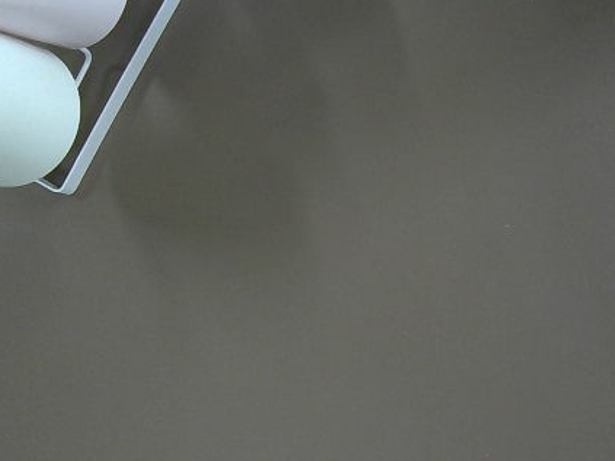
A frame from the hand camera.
Q1. distance camera point (345, 178)
[mm] A rough figure will do.
A1. It's roughly 403 millimeters from the lens.

Q2. Distance, point (285, 128) to point (228, 210) (mm)? A rough figure will do.
A2. That's roughly 60 millimeters.

Q3. Estimate the distance that separates point (162, 410) and point (117, 101). [mm] A rough figure will do.
A3. About 191 millimeters, straight-line.

Q4. How far does point (202, 374) lie from the point of view of this shot (mm)? A rough figure will do.
A4. Maybe 412 millimeters.

